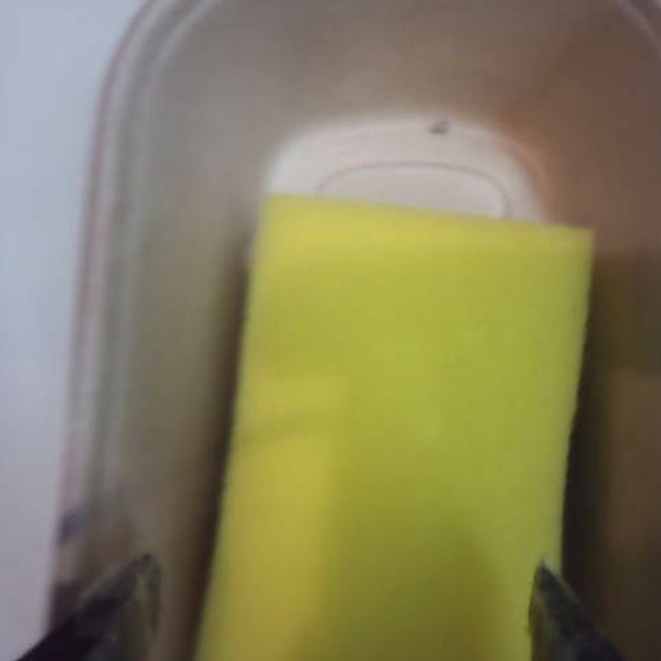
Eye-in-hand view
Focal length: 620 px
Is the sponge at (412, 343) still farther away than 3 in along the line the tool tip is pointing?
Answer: No
